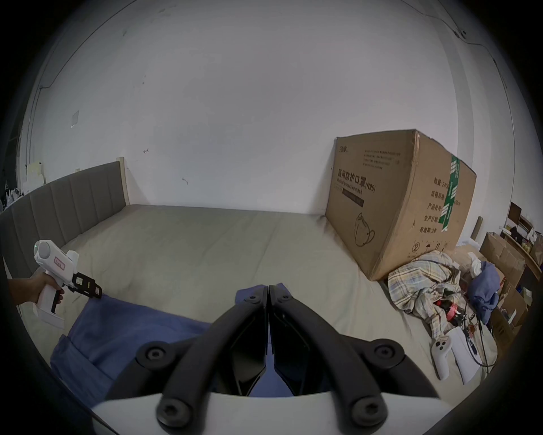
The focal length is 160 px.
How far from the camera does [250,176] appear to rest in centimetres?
93.9

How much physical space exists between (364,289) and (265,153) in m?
0.824

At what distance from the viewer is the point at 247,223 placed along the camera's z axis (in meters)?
0.813

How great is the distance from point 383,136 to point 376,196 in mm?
218

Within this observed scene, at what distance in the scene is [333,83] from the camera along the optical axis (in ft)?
2.281

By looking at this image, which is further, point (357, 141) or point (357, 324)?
point (357, 141)

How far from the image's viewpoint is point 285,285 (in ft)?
1.448

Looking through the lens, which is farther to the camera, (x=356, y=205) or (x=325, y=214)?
(x=325, y=214)

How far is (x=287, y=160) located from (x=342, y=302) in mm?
780

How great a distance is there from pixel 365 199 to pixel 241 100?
834 millimetres

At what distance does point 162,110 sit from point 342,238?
1.338 meters

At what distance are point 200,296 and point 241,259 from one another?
20.1cm

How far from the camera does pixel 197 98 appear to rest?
735 mm

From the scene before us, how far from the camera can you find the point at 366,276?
488 millimetres

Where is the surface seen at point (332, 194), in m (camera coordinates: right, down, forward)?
(0.363, -0.141, 0.913)

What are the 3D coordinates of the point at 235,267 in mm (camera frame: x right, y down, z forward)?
(-116, 160, 497)

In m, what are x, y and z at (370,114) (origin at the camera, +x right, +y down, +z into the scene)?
(0.626, -0.658, 0.760)

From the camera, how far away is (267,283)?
1.453 feet

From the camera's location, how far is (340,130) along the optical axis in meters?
0.821

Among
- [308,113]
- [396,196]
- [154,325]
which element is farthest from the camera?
[308,113]

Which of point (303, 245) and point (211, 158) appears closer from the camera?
point (303, 245)

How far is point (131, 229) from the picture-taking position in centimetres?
62.2

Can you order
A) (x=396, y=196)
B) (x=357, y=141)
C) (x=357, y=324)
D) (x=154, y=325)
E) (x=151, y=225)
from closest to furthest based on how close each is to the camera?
(x=154, y=325) → (x=357, y=324) → (x=396, y=196) → (x=357, y=141) → (x=151, y=225)
